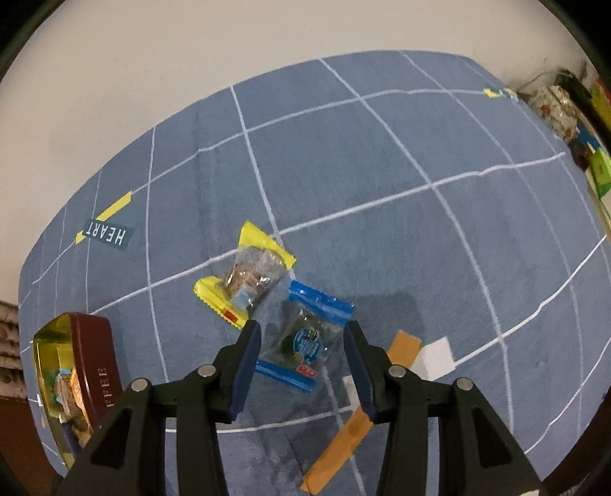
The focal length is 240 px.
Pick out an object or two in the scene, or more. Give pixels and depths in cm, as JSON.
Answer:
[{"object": "yellow-edged snack packet", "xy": [244, 280], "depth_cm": 13.8}, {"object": "blue-edged snack packet", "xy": [305, 339], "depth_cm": 13.4}]

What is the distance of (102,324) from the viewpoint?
0.16 metres

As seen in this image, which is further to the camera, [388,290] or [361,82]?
[361,82]

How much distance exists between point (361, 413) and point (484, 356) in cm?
9.3

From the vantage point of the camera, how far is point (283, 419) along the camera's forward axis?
12.8 cm

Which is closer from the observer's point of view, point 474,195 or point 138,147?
point 474,195

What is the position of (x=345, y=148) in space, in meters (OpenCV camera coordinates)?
(0.037, -0.097, 0.178)

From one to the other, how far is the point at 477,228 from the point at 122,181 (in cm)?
38.9

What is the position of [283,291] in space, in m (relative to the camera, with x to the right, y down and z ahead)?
(-0.011, 0.018, 0.153)

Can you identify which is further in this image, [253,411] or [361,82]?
[361,82]

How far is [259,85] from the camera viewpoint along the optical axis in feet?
0.75

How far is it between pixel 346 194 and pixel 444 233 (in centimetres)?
7.8

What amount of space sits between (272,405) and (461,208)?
19.5 cm

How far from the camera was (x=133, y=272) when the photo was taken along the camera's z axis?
0.598 ft

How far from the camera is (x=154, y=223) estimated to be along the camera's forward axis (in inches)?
7.59

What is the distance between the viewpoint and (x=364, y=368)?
0.256ft

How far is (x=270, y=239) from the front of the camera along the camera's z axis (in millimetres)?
149

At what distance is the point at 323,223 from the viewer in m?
0.16
